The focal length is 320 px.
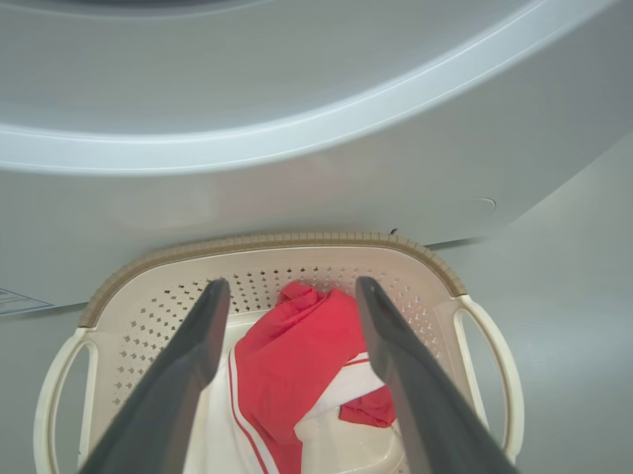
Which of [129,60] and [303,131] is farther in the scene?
[303,131]

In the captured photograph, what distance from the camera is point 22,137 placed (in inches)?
5.99

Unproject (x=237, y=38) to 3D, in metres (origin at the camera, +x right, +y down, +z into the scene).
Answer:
(-0.035, -0.090, 0.146)

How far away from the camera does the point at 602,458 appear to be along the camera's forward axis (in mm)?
376

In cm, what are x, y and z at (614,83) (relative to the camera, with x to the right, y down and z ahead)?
(18.5, -9.6, 21.0)

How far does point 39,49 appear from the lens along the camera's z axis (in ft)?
0.412

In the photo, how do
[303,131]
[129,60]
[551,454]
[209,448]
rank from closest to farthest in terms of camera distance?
[129,60] < [303,131] < [209,448] < [551,454]

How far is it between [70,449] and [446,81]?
38.7 cm

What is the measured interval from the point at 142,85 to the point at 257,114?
0.058m

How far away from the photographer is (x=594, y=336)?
0.446 m

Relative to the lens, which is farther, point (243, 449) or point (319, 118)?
point (243, 449)

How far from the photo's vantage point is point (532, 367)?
403 millimetres

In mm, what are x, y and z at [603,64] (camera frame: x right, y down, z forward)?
(164, -98, 193)

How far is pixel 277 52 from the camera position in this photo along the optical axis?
15.3 cm

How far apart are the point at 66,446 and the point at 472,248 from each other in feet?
1.630

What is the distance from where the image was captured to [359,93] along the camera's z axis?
17.8cm

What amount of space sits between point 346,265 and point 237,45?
174mm

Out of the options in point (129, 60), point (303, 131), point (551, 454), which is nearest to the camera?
point (129, 60)

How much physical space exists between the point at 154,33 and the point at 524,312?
490 millimetres

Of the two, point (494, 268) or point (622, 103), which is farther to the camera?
point (494, 268)

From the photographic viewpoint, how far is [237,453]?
27.1 cm

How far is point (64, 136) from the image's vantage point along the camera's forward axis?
0.533ft

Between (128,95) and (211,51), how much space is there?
46 mm
